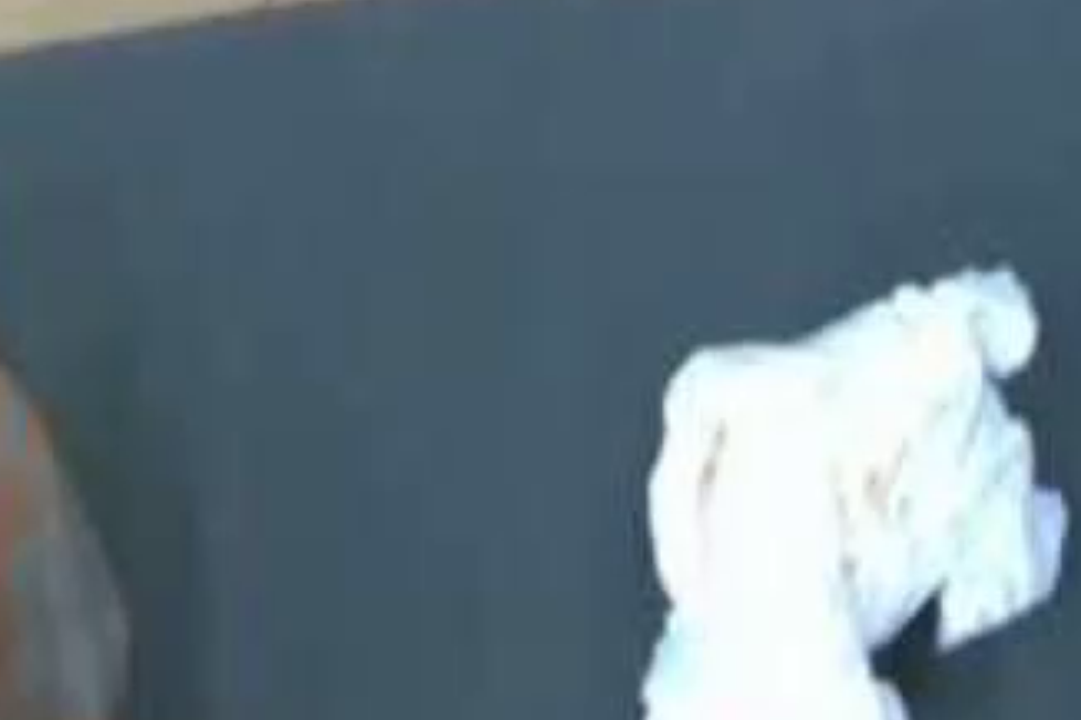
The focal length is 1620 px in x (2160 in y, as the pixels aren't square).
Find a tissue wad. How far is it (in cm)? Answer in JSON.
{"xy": [847, 535], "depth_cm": 18.9}
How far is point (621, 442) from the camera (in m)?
0.218
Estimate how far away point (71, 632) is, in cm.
19.4
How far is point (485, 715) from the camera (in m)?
0.204
